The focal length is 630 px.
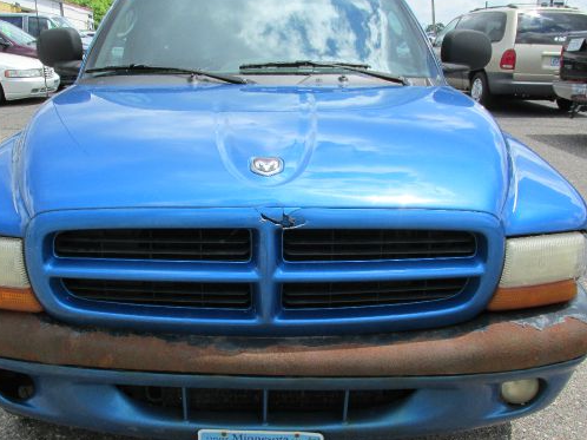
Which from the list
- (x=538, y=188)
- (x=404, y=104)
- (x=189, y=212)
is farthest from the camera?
(x=404, y=104)

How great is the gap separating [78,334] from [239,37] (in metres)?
1.78

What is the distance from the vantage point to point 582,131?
10.2 m

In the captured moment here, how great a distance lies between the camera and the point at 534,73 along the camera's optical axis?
11413mm

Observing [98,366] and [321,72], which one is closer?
[98,366]

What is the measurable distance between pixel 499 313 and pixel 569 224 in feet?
1.11

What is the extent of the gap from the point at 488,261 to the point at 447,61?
2.23m

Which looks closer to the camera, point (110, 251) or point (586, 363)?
point (110, 251)

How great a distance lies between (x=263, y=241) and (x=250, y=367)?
336 mm

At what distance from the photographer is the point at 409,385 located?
171 cm

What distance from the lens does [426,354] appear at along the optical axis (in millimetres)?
1702

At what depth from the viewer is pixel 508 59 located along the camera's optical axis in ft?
37.0

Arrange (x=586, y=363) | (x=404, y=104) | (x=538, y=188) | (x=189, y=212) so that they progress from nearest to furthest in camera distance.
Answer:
(x=189, y=212), (x=538, y=188), (x=404, y=104), (x=586, y=363)

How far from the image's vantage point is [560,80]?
30.9ft

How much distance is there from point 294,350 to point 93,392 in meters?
0.58

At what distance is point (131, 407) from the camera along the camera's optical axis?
1754mm

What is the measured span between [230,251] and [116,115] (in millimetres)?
832

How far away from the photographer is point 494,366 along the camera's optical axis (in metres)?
1.74

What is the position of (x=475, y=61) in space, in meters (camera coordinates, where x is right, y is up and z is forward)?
(1.03, 0.90, 3.65)

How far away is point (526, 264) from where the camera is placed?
181cm

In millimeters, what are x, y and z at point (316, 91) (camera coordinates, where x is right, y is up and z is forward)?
(92, 523, 2576)

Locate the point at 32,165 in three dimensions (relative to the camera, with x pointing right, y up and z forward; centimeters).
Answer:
(-80, 17, 190)
